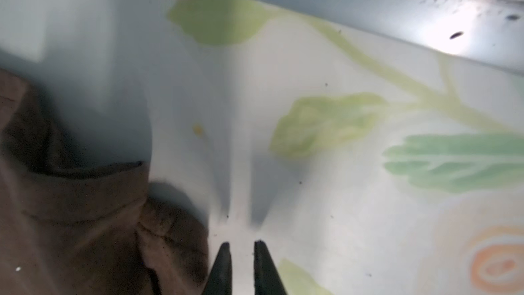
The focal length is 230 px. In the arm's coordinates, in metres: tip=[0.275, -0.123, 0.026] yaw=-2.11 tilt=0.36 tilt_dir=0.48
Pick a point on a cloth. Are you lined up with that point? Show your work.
Cloth: pixel (119, 241)
Going straight down, the gripper lands at: (245, 225)
Offset right in the picture ≈ -0.054 m
Offset up in the picture ≈ -0.005 m
Picture right, in the arm's axes = (cos(yaw), sin(yaw)) = (cos(-2.11), sin(-2.11)) = (-0.513, -0.858)
Picture up, in the arm's axes = (-sin(yaw), cos(yaw)) = (0.858, -0.513)
Move = offset right × picture right + offset up × picture up = -0.054 × (-0.513, -0.858) + (-0.005) × (0.858, -0.513) = (0.023, 0.049) m
New position = tip + move = (0.275, -0.123) + (0.023, 0.049) = (0.298, -0.074) m
Distance to move = √(0.023² + 0.049²) = 0.054 m
Lined up (within 0.02 m)? 0.054 ≥ 0.02, so no
